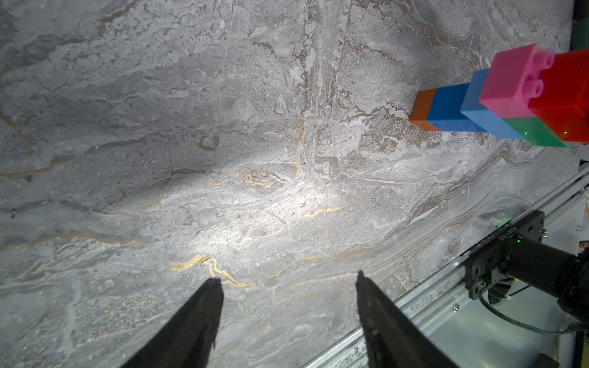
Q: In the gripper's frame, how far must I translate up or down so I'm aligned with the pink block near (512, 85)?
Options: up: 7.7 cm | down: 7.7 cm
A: up: 7.7 cm
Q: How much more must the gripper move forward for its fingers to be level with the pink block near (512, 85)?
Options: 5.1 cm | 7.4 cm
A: 7.4 cm
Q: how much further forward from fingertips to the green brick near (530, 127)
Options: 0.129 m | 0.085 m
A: 0.085 m
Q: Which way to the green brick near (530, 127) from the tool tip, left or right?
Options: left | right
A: right
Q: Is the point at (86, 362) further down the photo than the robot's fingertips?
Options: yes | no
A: yes
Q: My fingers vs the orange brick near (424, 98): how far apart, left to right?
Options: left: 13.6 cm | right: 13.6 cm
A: right: 13.6 cm
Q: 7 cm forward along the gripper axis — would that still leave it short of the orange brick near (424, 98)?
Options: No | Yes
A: Yes
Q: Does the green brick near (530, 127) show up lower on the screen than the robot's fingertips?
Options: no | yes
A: no
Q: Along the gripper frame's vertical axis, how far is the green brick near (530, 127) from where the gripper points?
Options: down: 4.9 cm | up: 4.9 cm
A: up: 4.9 cm
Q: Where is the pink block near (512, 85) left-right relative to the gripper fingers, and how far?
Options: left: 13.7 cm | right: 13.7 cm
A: right: 13.7 cm
